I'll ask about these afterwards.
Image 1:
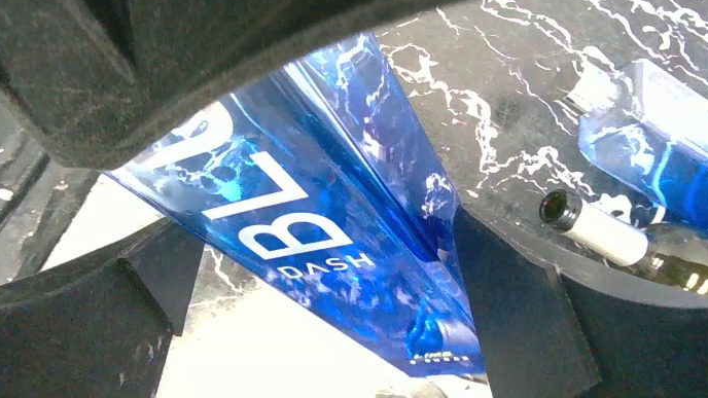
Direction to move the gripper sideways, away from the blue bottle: left.
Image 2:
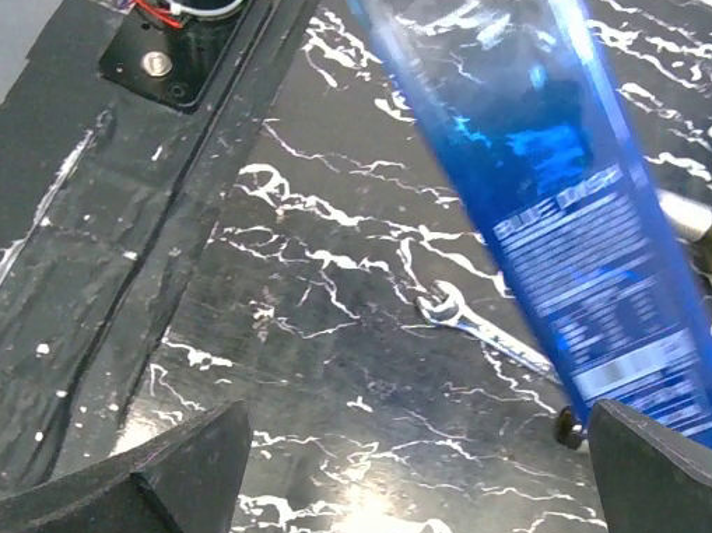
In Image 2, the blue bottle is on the right.
